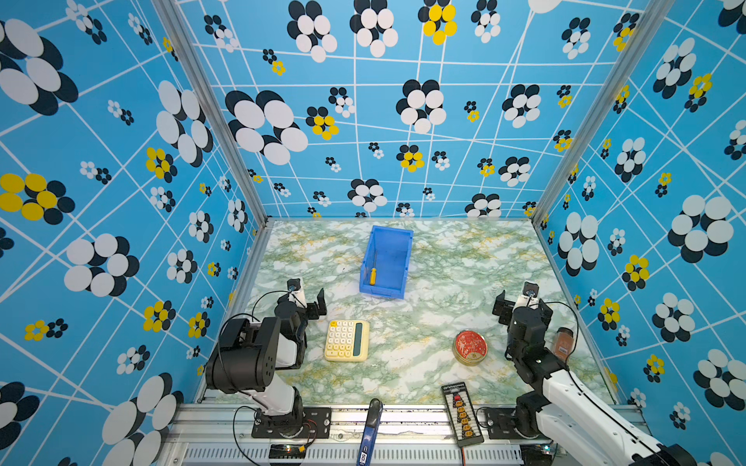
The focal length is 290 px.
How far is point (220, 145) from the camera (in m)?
0.959
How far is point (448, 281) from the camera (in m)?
1.031
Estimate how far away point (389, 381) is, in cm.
81.9
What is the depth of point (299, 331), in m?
0.773
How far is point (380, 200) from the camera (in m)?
1.203
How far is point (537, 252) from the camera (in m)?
1.111
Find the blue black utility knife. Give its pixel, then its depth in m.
(376, 406), 0.732 m
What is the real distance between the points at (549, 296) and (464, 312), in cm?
31.1
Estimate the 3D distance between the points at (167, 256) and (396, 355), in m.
0.680
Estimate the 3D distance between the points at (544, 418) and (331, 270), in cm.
75.4
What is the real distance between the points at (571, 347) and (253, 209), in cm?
123.4
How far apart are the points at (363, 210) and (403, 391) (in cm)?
72.6
